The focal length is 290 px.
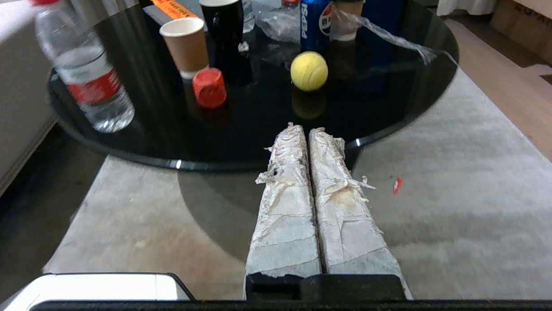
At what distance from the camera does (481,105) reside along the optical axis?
1155 millimetres

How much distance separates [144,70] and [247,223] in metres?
0.483

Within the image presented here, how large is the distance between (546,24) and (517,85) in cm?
36.2

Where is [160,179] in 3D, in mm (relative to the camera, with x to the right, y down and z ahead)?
(-393, 83, 978)

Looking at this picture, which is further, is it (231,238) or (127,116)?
(231,238)

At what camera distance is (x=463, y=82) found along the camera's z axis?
1273mm

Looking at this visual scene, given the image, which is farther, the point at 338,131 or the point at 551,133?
the point at 551,133

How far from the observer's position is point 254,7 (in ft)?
2.622

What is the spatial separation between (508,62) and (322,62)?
1408mm

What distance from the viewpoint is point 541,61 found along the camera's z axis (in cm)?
136.0

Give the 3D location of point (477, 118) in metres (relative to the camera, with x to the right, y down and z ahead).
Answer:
(0.791, -0.147, 1.104)

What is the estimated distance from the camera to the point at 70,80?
407 mm

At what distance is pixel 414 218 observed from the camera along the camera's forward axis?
32.07 inches

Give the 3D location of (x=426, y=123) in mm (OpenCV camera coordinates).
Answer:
(582, -124, 1095)

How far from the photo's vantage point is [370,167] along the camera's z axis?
960 millimetres

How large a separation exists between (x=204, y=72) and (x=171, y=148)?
15.1 cm

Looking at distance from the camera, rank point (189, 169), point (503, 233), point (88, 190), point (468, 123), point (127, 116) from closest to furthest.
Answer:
point (189, 169), point (127, 116), point (503, 233), point (88, 190), point (468, 123)

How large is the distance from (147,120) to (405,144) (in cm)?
86.8

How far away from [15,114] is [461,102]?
157.7 centimetres

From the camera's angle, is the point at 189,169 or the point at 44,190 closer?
the point at 189,169

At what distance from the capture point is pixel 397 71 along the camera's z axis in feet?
1.822

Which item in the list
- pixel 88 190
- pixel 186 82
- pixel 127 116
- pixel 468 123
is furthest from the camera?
pixel 468 123

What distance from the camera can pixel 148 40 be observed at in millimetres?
728
